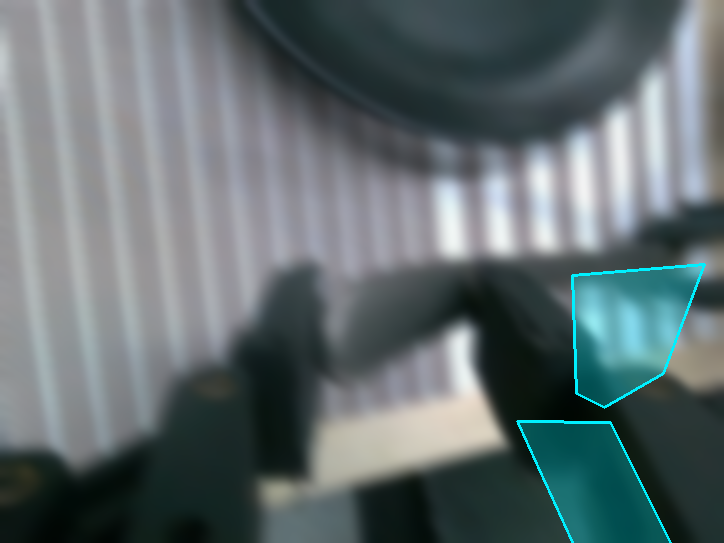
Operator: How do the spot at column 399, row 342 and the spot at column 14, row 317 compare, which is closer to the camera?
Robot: The spot at column 399, row 342 is closer to the camera.
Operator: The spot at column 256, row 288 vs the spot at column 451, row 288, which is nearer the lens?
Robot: That's the spot at column 451, row 288.
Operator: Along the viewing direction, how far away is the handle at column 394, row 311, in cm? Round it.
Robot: That's 9 cm.
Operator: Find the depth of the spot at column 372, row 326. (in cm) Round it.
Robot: Close to 9 cm.
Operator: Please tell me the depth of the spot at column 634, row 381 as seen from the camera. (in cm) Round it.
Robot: It's 7 cm away.
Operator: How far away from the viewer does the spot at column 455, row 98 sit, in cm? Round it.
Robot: Roughly 18 cm.
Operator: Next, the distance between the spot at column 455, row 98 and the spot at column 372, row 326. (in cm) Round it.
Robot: Approximately 12 cm.
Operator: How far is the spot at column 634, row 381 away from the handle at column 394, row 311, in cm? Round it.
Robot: Somewhere around 4 cm.
